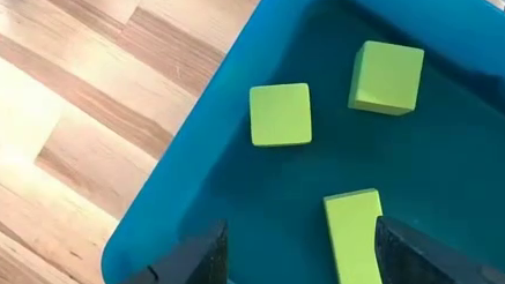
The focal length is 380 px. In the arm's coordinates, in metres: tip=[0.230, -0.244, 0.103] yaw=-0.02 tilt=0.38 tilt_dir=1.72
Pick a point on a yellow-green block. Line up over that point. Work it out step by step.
Yellow-green block: at (351, 208)
Where the gripper would land: (301, 202)
Offset right in the image ≈ 0.027 m
Offset up in the image ≈ -0.001 m
Image right, in the arm's axes = (cos(yaw), sin(yaw)) = (cos(-0.02), sin(-0.02)) = (1.000, -0.020)
Image up, in the arm's axes = (-sin(yaw), cos(yaw)) = (0.020, 1.000)
Move = offset right × image right + offset up × image up = 0.027 × (1.000, -0.020) + (-0.001) × (0.020, 1.000) = (0.027, -0.002) m
Target = tip + move = (0.230, -0.244) + (0.027, -0.002) = (0.257, -0.246) m
Distance to move = √(0.027² + (-0.002)²) = 0.027 m
Lined up before the move (within 0.02 m)? 0.027 ≥ 0.02, so no
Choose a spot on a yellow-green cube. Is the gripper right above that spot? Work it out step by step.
Yellow-green cube: at (280, 102)
Where the gripper would land: (301, 202)
Offset right in the image ≈ -0.010 m
Offset up in the image ≈ 0.052 m
Image right, in the arm's axes = (cos(yaw), sin(yaw)) = (cos(-0.02), sin(-0.02)) = (1.000, -0.020)
Image up, in the arm's axes = (-sin(yaw), cos(yaw)) = (0.020, 1.000)
Move = offset right × image right + offset up × image up = -0.010 × (1.000, -0.020) + 0.052 × (0.020, 1.000) = (-0.009, 0.052) m
Target = tip + move = (0.230, -0.244) + (-0.009, 0.052) = (0.221, -0.192) m
Distance to move = √((-0.009)² + 0.052²) = 0.053 m
Lined up (within 0.02 m)? 0.053 ≥ 0.02, so no
